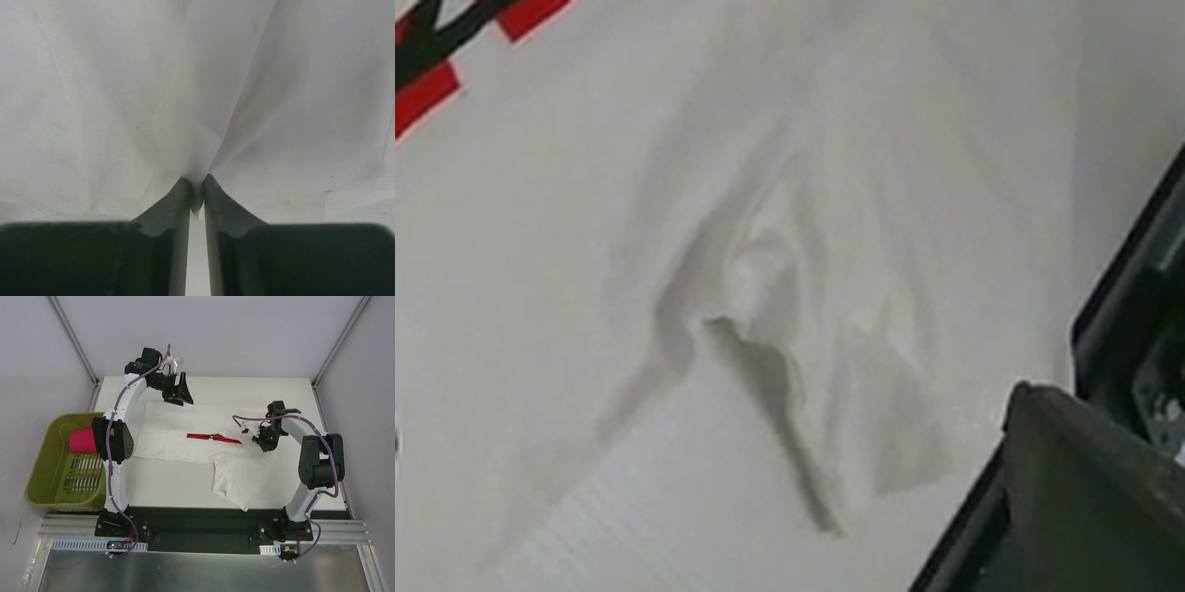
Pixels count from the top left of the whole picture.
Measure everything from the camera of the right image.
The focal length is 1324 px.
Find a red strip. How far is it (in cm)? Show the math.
Location: (433, 62)
Opposite edges: (403, 14), (457, 78)
Apparent span = √((457 − 403)² + (78 − 14)²) = 84 px
True span ≈ 2.1 cm
Depth = focal length × true span ÷ apparent span = 1324 × 2.1 ÷ 84 = 33.1 cm
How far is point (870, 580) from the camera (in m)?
0.519
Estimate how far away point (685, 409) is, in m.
0.425
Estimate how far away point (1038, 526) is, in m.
0.137
